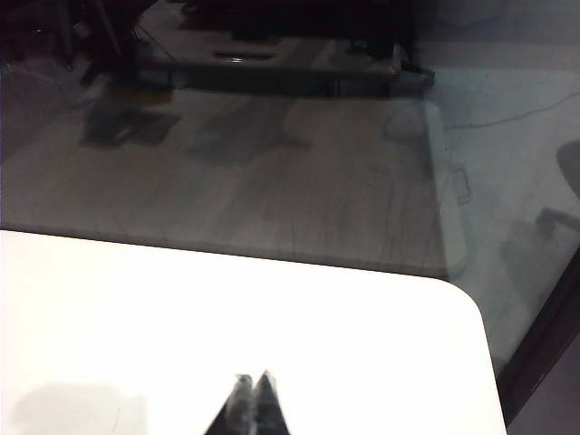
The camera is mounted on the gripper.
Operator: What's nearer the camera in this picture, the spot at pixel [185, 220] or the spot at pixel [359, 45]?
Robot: spot at pixel [359, 45]
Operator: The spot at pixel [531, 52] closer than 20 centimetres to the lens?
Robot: No.
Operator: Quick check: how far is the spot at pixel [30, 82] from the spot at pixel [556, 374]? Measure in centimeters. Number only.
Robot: 68.5
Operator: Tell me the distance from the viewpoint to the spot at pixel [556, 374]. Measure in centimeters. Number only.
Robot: 51.8
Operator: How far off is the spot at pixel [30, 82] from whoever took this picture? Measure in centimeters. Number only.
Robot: 40.8
